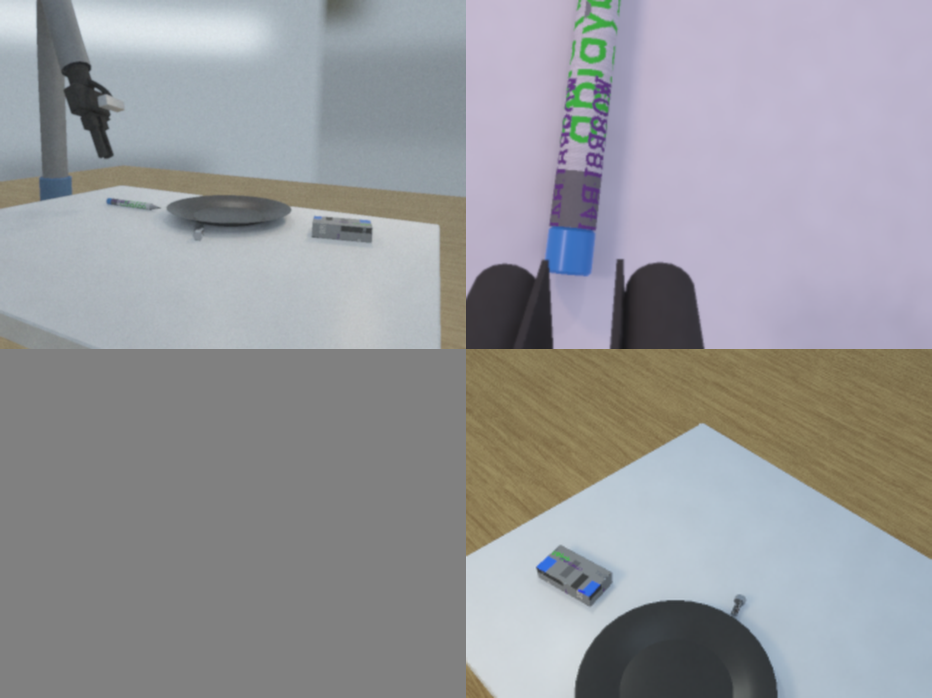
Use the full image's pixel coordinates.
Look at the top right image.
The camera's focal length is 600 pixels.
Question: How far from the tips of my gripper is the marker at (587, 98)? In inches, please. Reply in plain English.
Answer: The gap between the jaw tips and the marker at (587, 98) is about 4.4 in.

